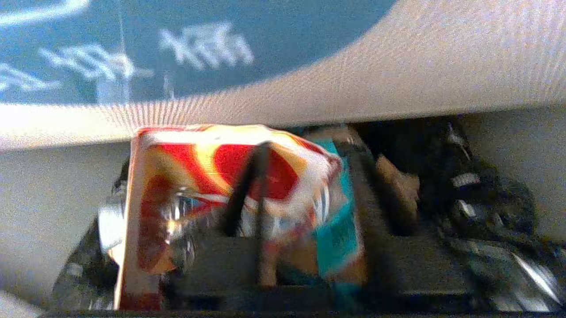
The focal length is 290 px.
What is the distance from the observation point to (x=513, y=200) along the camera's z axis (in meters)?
0.17
